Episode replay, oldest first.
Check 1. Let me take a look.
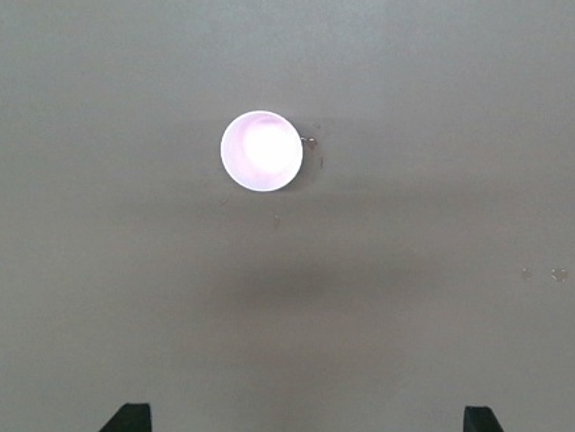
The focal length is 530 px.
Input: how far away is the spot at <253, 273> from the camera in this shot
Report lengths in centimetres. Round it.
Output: 62
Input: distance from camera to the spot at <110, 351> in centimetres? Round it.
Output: 65
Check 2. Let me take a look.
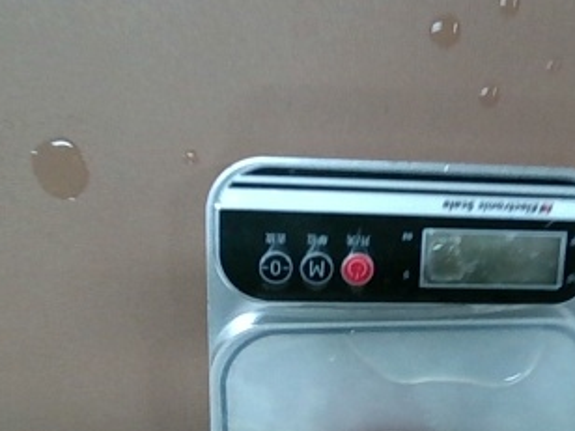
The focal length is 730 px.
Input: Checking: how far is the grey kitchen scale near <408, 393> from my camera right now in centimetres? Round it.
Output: 26
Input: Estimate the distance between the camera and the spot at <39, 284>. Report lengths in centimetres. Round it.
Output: 28
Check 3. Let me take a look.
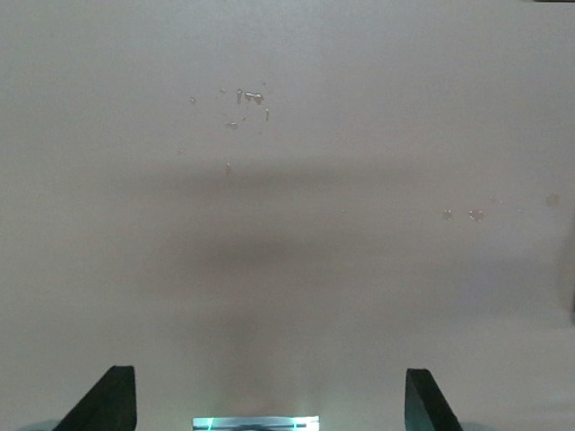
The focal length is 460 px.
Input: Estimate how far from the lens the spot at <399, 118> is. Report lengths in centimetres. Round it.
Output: 57
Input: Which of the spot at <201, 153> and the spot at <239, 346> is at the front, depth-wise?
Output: spot at <201, 153>
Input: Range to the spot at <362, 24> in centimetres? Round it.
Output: 54
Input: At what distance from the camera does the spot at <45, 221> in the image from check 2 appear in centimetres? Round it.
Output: 28
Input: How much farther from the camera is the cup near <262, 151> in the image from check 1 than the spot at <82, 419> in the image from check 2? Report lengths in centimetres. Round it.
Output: 25
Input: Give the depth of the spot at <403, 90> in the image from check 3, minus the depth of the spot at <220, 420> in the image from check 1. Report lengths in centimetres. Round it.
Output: -11
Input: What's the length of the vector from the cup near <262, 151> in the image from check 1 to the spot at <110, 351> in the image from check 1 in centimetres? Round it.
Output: 32
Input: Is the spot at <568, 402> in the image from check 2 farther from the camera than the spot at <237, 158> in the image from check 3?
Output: no
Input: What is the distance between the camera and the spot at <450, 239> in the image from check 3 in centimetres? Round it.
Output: 62
